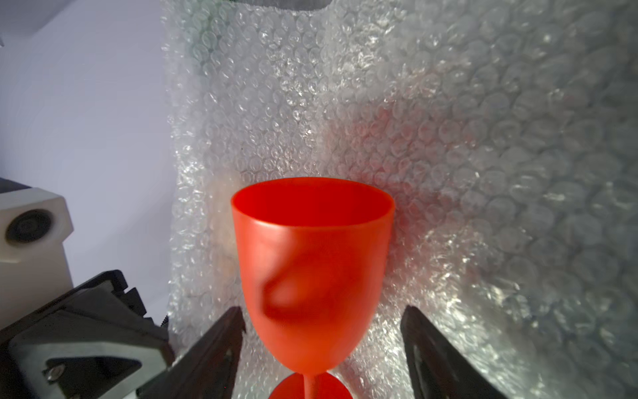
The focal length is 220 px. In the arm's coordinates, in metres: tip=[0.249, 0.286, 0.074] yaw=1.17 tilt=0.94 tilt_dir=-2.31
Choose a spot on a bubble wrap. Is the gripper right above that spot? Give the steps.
Bubble wrap: at (414, 138)
Spot straight below the gripper: (404, 274)
Error right in the picture ~ 0.002 m
Error up in the picture ~ 0.072 m
Picture right, in the arm's axes = (cos(yaw), sin(yaw)) = (cos(1.17), sin(1.17)) = (0.390, 0.921)
Picture up, in the arm's axes = (-sin(yaw), cos(yaw)) = (-0.921, 0.390)
Move = error right * picture right + error up * picture up = 0.002 * (0.390, 0.921) + 0.072 * (-0.921, 0.390) = (-0.066, 0.030) m
Target = tip + move = (0.249, 0.286) + (-0.066, 0.030) = (0.183, 0.316) m
Distance to move = sqrt((-0.066)**2 + 0.030**2) = 0.072 m
Lined up (within 0.02 m)? 0.072 >= 0.02, so no
